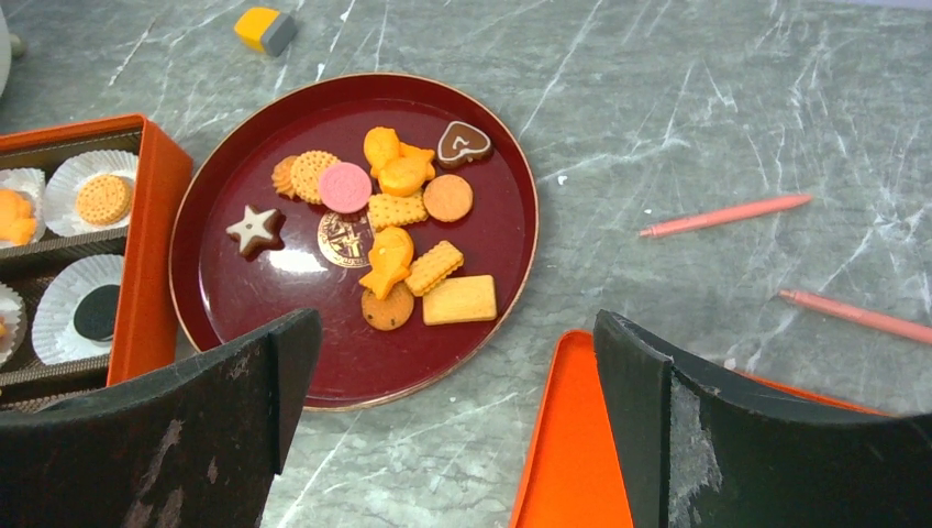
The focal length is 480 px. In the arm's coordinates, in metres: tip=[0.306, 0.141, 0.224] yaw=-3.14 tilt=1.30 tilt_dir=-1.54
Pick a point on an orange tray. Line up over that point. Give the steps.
Orange tray: pixel (570, 490)
Going straight down, the gripper lands at: (497, 409)
Offset right in the picture ≈ 0.048 m
Offset up in the picture ≈ -0.052 m
Picture right, in the arm's axes = (cos(yaw), sin(yaw)) = (cos(-3.14), sin(-3.14)) = (-1.000, -0.002)
Picture up, in the arm's axes = (-sin(yaw), cos(yaw)) = (0.002, -1.000)
Move = offset right × picture right + offset up × picture up = 0.048 × (-1.000, -0.002) + (-0.052) × (0.002, -1.000) = (-0.048, 0.052) m
Goal = tip + move = (0.306, 0.141) + (-0.048, 0.052) = (0.258, 0.193) m
Length of the move = √((-0.048)² + 0.052²) = 0.071 m
Lined up before the move (within 0.02 m)? 0.071 ≥ 0.02, so no
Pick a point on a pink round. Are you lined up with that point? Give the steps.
Pink round: pixel (344, 184)
Going straight down, the gripper lands at: (497, 409)
Offset right in the picture ≈ -0.127 m
Offset up in the picture ≈ 0.181 m
Picture right, in the arm's axes = (cos(yaw), sin(yaw)) = (cos(-3.14), sin(-3.14)) = (-1.000, -0.002)
Picture up, in the arm's axes = (-sin(yaw), cos(yaw)) = (0.002, -1.000)
Move = offset right × picture right + offset up × picture up = -0.127 × (-1.000, -0.002) + 0.181 × (0.002, -1.000) = (0.127, -0.181) m
Goal = tip + move = (0.306, 0.141) + (0.127, -0.181) = (0.433, -0.040) m
Length of the move = √(0.127² + (-0.181)²) = 0.221 m
Lined up (within 0.02 m)? 0.221 ≥ 0.02, so no
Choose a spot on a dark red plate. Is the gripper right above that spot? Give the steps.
Dark red plate: pixel (234, 292)
Going straight down, the gripper lands at: (497, 409)
Offset right in the picture ≈ -0.216 m
Offset up in the picture ≈ 0.093 m
Picture right, in the arm's axes = (cos(yaw), sin(yaw)) = (cos(-3.14), sin(-3.14)) = (-1.000, -0.002)
Picture up, in the arm's axes = (-sin(yaw), cos(yaw)) = (0.002, -1.000)
Move = offset right × picture right + offset up × picture up = -0.216 × (-1.000, -0.002) + 0.093 × (0.002, -1.000) = (0.216, -0.093) m
Goal = tip + move = (0.306, 0.141) + (0.216, -0.093) = (0.522, 0.048) m
Length of the move = √(0.216² + (-0.093)²) = 0.235 m
Lined up (within 0.02 m)? 0.235 ≥ 0.02, so no
